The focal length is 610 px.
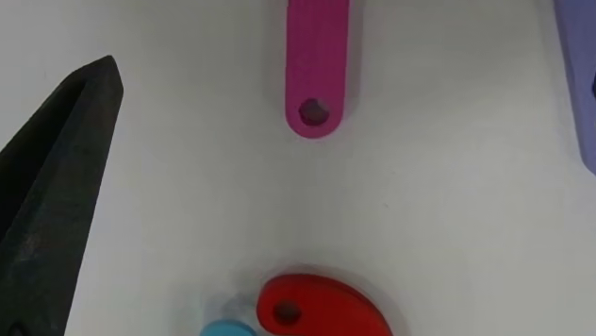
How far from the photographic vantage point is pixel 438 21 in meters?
0.177

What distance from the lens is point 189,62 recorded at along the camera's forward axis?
0.187 m

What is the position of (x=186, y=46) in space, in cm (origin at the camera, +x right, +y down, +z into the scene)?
(-3.4, -3.7, 18.5)

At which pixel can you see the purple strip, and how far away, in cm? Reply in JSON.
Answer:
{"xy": [587, 20], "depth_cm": 16.8}

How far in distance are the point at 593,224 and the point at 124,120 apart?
0.154 metres

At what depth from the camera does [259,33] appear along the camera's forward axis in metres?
0.182

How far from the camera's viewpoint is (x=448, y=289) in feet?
0.679

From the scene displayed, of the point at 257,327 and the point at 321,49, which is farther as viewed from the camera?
the point at 257,327

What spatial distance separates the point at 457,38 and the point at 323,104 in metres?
0.045

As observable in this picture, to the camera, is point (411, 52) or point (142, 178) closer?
point (411, 52)

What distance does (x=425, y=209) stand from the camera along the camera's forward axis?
0.648 ft

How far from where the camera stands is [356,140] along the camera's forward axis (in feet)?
0.628

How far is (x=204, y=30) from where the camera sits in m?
0.183

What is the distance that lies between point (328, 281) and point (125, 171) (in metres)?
0.076

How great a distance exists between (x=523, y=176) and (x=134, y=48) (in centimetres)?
12.8

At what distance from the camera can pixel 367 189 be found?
7.74 inches

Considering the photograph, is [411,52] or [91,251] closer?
[411,52]

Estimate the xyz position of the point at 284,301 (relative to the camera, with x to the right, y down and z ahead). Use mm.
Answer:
(-4, 44, 210)
